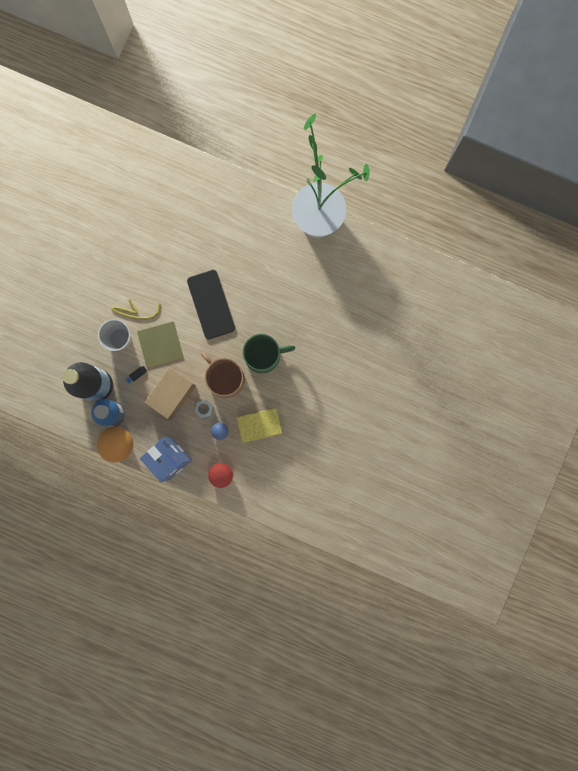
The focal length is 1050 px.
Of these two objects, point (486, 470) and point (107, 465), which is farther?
point (107, 465)

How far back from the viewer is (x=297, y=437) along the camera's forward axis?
242.2 centimetres

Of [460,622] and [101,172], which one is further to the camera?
[460,622]

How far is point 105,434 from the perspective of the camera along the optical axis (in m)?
2.354

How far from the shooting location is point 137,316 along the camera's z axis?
243.5 cm

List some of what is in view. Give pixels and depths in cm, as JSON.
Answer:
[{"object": "ball", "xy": [220, 475], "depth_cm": 236.0}, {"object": "bottle", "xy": [87, 382], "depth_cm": 220.7}]

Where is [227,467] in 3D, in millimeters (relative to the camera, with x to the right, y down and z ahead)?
(-139, 185, 2377)

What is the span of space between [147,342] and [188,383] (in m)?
0.163

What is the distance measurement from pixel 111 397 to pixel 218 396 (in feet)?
0.818

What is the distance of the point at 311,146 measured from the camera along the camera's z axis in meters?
2.197

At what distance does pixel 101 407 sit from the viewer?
2284 mm

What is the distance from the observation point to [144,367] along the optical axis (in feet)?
7.952

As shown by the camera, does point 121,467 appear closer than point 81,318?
No

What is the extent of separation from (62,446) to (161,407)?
1124 millimetres

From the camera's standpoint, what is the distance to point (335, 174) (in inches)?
134.54

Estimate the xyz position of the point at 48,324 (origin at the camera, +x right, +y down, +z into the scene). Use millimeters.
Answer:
(-558, -141, 2437)

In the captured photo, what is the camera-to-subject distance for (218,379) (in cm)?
242.6

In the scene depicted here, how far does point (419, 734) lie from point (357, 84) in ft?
6.878
